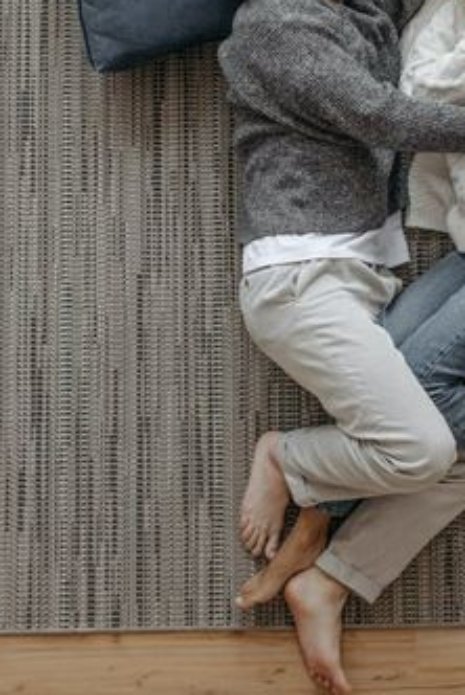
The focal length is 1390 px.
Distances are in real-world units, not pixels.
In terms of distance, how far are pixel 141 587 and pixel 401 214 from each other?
659 mm

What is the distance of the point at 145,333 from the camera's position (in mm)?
2056

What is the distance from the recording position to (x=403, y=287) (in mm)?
2054

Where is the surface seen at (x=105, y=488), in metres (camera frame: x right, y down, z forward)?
(-0.18, 0.20, 2.06)

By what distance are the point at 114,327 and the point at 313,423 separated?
324 millimetres

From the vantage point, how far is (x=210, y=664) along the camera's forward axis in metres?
2.06

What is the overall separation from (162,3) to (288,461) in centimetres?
67

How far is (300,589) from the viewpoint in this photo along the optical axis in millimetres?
2025

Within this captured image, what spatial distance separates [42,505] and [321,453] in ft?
1.38

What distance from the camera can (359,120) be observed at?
1829 mm

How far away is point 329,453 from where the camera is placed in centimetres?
194

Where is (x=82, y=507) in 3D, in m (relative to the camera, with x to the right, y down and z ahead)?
(-0.22, 0.23, 2.06)

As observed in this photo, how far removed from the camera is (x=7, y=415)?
2060 millimetres

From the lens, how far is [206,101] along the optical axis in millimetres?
2053

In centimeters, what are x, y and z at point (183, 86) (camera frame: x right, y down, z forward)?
(-7, -39, 205)

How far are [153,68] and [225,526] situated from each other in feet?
2.24

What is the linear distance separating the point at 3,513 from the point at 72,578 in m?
0.14

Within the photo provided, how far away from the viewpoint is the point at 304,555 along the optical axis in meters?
2.04
